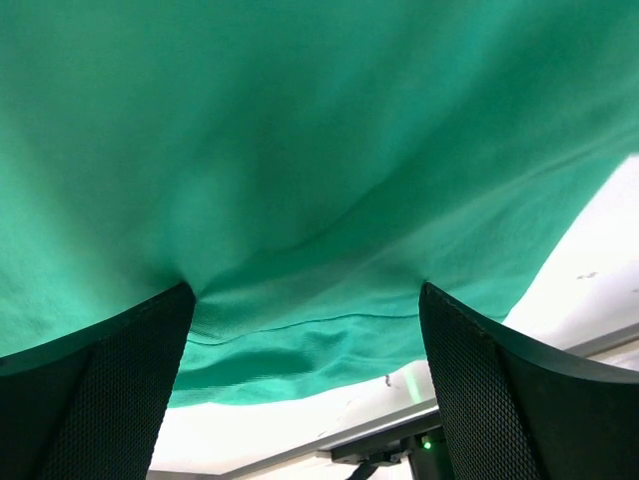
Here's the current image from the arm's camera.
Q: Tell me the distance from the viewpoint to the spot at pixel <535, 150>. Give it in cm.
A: Roughly 10.9 centimetres
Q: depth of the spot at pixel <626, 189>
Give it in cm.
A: Roughly 13.3 centimetres
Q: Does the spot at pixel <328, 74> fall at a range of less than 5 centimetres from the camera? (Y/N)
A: N
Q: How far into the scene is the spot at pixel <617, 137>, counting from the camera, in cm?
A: Roughly 11.2 centimetres
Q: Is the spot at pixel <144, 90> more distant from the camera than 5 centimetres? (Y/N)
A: Y
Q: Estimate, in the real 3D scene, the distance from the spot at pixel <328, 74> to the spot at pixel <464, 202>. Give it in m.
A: Roughly 0.058 metres
